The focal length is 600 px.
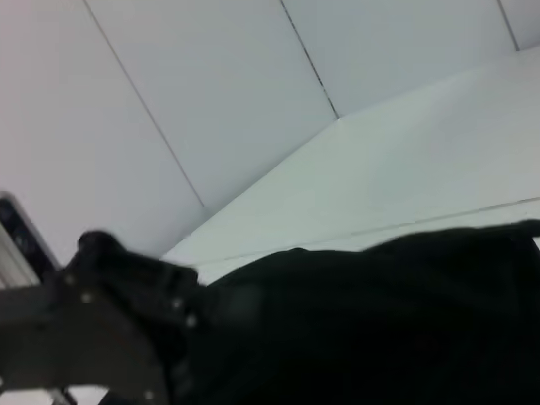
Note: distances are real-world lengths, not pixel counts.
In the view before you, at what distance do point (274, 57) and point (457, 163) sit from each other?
0.63m

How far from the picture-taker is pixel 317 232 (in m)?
0.67

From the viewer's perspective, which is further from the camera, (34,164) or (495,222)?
(34,164)

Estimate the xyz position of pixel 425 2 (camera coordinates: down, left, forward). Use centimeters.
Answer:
(-34.4, -26.8, 103.5)

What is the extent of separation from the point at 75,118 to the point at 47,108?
4.2 cm

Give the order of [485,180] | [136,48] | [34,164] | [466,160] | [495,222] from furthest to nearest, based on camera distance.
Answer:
[136,48], [34,164], [466,160], [485,180], [495,222]

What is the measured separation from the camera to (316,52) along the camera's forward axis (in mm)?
1221

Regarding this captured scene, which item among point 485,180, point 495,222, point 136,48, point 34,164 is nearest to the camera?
point 495,222

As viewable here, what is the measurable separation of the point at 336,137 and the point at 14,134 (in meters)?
0.54

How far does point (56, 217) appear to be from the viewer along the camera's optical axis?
2.947 feet

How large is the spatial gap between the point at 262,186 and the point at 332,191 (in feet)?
0.90

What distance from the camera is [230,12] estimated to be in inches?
44.87

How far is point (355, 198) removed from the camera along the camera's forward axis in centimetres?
71.7

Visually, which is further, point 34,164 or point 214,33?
point 214,33

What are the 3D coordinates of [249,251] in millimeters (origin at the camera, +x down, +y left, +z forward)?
(60, 25, 738)

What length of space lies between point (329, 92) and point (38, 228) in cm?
64.1

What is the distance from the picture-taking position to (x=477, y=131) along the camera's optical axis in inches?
28.13

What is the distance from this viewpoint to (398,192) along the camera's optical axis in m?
0.66

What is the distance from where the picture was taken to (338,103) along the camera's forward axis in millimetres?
1250

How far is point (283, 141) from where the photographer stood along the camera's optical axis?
118.0cm

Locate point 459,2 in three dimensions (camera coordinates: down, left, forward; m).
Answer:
(-0.333, -0.315, 1.000)

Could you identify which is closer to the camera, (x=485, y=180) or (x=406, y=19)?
(x=485, y=180)

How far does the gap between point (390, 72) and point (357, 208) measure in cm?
54.4
